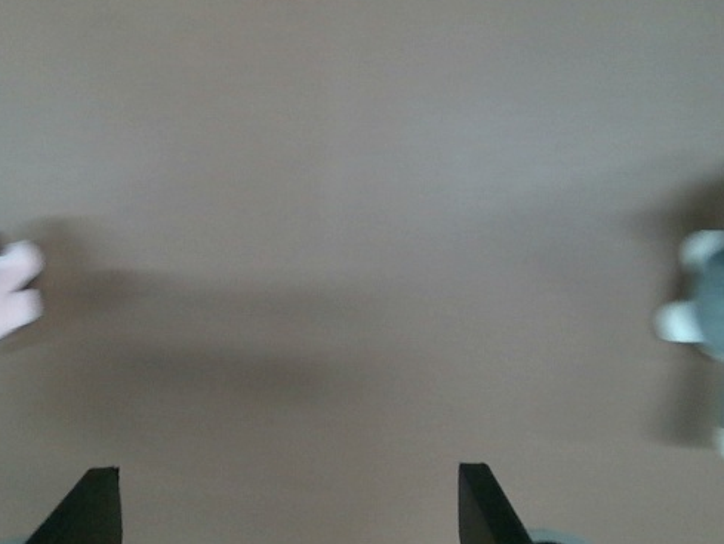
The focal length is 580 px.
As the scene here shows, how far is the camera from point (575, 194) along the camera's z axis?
1.895ft

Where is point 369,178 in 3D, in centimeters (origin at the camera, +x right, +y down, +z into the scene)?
(0.7, -9.6, 59.2)

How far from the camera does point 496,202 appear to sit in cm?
58.5

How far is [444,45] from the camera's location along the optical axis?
1.877 ft

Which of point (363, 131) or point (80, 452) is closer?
point (363, 131)

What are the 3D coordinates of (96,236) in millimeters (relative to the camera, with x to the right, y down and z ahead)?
(-297, -40, 623)

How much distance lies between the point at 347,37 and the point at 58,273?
16.23 inches

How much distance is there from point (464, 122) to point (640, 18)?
0.189 meters

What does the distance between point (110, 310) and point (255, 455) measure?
0.231 metres

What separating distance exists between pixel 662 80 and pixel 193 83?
46.8 cm

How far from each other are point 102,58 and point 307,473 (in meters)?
0.506

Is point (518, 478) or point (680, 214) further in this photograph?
point (518, 478)

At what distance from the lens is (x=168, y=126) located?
604 mm

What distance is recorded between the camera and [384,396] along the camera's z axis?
0.616 metres

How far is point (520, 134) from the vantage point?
1.888 ft

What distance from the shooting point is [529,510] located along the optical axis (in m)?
0.616

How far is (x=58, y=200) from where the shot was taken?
0.623 metres

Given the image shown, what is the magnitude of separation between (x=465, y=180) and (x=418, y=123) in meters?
0.074

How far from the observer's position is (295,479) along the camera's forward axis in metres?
0.634

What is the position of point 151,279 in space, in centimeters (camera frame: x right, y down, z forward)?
(-23.4, 0.8, 62.3)

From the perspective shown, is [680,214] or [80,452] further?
[80,452]
